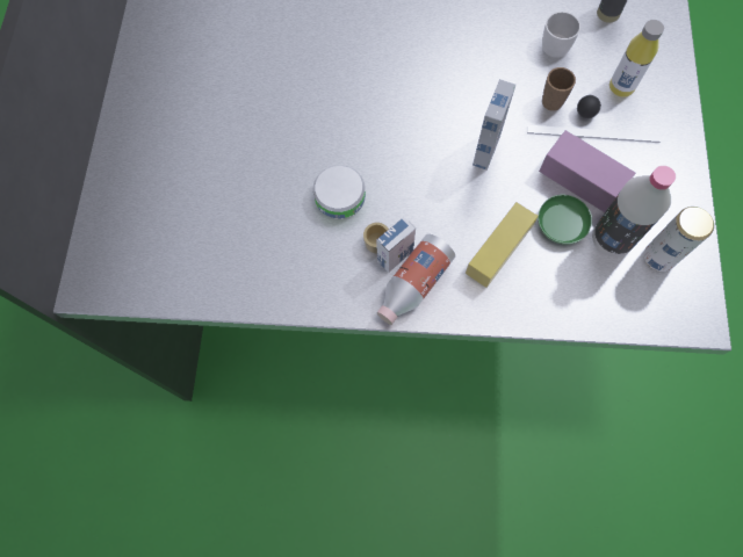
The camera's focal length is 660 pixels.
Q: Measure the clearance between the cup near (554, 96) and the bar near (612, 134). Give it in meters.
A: 0.034
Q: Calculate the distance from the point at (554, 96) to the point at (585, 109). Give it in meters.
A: 0.059
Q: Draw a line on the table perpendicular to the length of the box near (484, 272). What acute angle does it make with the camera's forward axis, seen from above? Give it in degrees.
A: 52
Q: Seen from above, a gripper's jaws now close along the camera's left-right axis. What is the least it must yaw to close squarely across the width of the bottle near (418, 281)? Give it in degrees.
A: 40
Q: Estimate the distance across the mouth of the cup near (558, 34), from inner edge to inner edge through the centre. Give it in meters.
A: 0.056
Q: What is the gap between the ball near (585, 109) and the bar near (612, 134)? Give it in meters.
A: 0.018
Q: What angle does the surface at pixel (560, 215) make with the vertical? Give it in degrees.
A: 90
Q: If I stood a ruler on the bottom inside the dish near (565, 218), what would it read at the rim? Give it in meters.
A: 0.016
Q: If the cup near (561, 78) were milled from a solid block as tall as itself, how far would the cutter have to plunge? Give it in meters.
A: 0.060
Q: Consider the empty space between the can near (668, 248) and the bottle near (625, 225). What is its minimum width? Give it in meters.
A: 0.016
